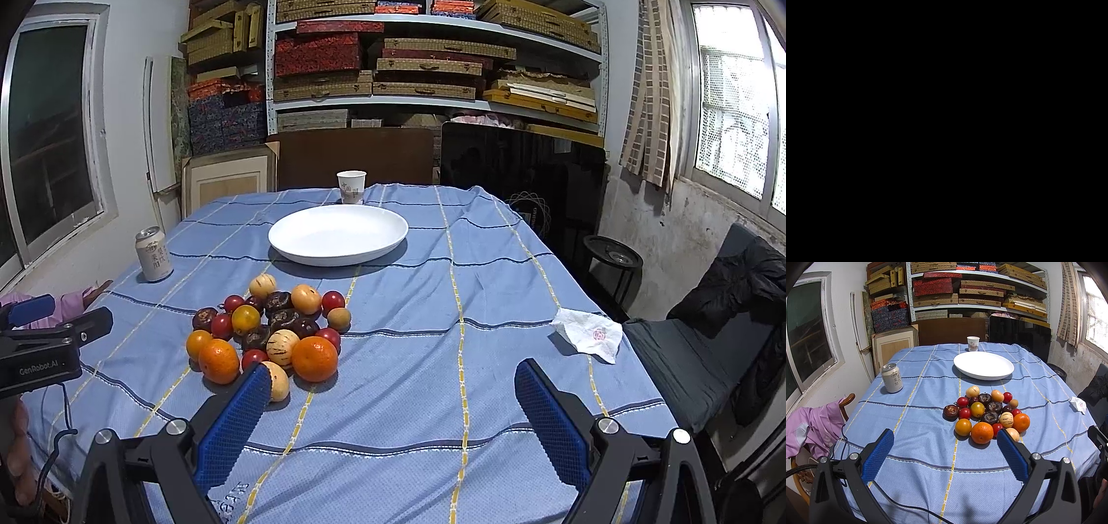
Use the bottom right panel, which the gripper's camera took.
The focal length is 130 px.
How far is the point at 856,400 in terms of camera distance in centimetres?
121.5

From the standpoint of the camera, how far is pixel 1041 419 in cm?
27.8

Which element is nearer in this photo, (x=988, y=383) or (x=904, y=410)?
(x=904, y=410)

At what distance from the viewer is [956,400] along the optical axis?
1.202ft

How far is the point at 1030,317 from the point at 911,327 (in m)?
1.612

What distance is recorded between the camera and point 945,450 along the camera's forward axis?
0.239 metres

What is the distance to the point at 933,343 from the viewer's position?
1442 millimetres

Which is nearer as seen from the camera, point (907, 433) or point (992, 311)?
point (907, 433)

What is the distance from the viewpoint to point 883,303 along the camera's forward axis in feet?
3.947

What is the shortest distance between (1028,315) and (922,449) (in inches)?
73.60

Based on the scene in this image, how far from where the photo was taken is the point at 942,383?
0.436m

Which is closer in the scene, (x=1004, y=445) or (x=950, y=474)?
(x=1004, y=445)

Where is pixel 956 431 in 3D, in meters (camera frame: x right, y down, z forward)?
(0.021, 0.082, 0.260)

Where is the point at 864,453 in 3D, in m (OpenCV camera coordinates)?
(-0.055, 0.041, 0.064)

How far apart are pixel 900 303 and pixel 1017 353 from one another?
1641 mm

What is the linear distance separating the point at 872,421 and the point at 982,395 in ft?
1.063

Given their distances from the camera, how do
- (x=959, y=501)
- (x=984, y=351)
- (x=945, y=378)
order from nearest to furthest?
(x=959, y=501) → (x=945, y=378) → (x=984, y=351)

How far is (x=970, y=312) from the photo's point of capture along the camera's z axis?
1326mm

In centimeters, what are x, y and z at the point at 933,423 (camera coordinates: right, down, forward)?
(-3.4, 7.6, 30.0)

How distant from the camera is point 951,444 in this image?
250 millimetres

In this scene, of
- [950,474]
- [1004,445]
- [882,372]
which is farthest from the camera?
[882,372]

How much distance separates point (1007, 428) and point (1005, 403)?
0.105 metres

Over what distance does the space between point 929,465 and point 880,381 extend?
40.0 centimetres
